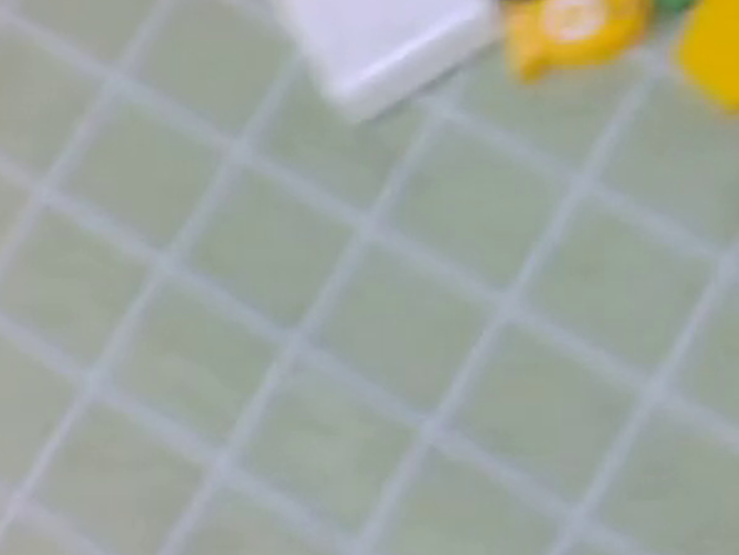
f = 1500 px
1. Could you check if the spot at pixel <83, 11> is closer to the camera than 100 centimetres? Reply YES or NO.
YES
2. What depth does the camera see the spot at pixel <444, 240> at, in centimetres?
43.9 centimetres
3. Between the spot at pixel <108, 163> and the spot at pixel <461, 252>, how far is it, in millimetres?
116 millimetres
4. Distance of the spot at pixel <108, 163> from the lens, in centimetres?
47.1 centimetres
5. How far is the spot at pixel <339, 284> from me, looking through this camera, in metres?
0.444 metres
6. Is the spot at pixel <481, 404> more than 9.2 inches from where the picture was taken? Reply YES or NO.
YES
